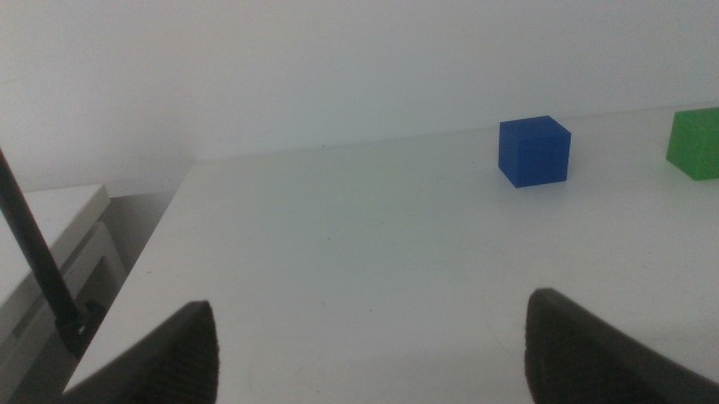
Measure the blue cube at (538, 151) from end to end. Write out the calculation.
Actual span: about 6.8 cm
Opposite edges: (499, 151), (569, 151)
Span in pixels = 569 - 499 = 70 px
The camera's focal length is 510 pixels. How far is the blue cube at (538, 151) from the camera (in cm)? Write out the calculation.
Depth = focal length * actual span / span in pixels = 510 * 6.8 / 70 = 49.5 cm
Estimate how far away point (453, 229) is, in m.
0.458
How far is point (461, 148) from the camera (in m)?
0.607
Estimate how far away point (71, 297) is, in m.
0.500
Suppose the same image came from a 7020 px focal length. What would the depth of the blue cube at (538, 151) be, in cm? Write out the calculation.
Depth = focal length * actual span / span in pixels = 7020 * 6.8 / 70 = 681.9 cm
